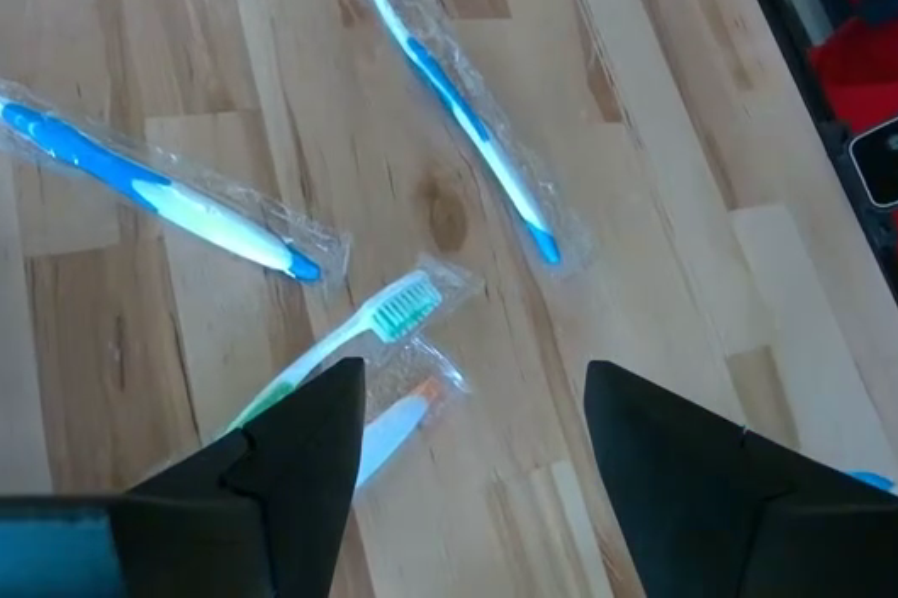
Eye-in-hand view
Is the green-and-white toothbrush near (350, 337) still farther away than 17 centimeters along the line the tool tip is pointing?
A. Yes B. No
B
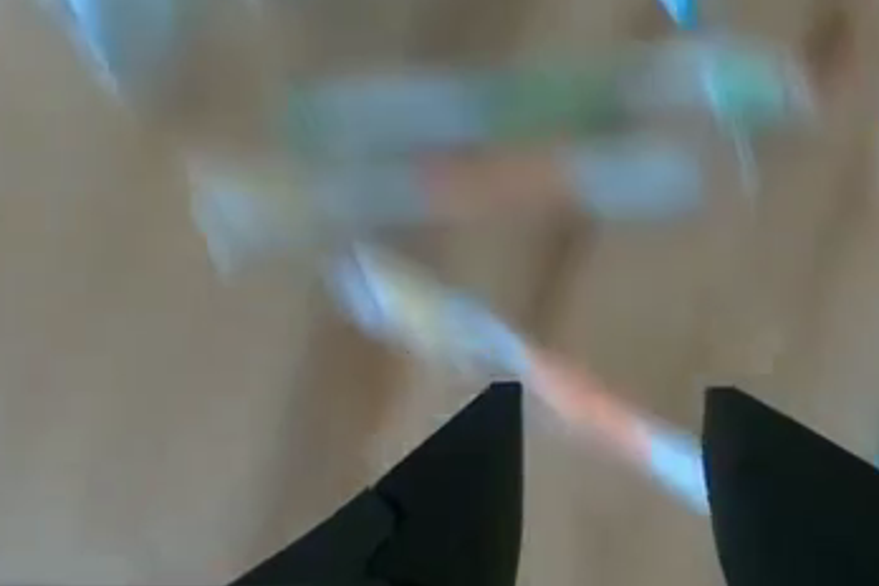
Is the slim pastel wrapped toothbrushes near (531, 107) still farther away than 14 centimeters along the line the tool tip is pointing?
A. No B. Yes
B
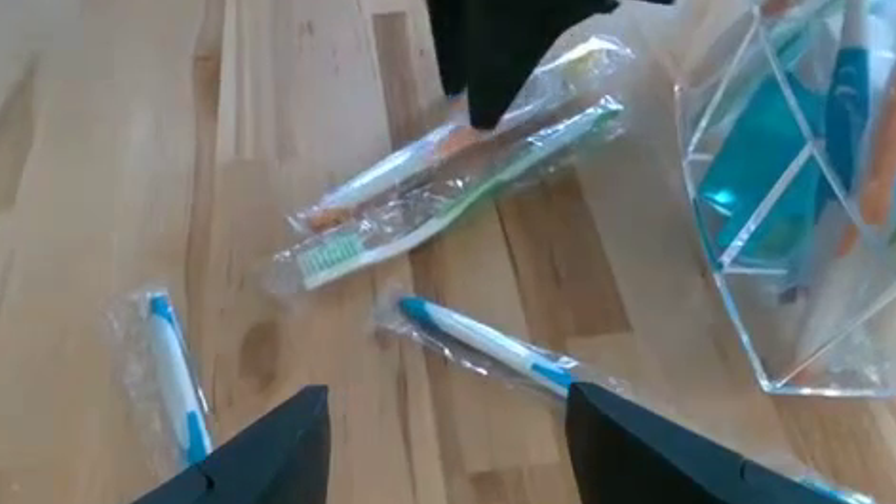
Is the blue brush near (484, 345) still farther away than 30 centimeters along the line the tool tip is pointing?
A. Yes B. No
B
